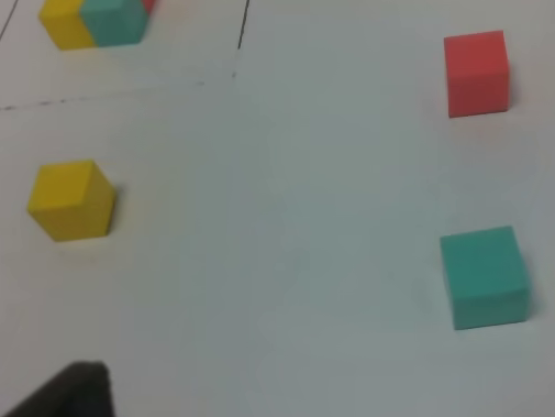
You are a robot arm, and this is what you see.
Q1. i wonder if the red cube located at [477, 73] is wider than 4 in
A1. nope

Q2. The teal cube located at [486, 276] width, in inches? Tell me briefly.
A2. 1.7 in

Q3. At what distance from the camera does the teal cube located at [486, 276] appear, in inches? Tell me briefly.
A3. About 14.2 in from the camera.

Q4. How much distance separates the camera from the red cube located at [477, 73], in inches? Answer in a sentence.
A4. I'd say 17.6 in.

